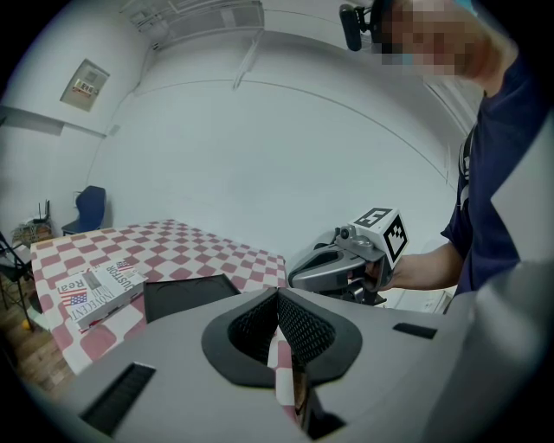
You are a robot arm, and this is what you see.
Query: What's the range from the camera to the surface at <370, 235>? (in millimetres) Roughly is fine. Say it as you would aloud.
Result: One hundred sixty millimetres
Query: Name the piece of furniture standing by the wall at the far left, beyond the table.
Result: It is a blue chair.
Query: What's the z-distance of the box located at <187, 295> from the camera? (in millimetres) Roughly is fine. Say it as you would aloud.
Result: Two hundred sixty-six millimetres
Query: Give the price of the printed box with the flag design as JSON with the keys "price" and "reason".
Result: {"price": null, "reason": "The photo does not show what the box cost, so I can't tell."}
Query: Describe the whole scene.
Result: A table with a red-and-white checkered cloth stands in a white-walled room, with a printed box and a black tray on it. On the right, a person in a dark blue top holds a grey gripper device with black-and-white square markers on it. Part of another gripper fills the bottom of the view.
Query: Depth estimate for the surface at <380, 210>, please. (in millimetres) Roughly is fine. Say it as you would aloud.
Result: One hundred eighty-one millimetres
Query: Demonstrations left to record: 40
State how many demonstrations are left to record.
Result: There are 40 demonstrations left to record.
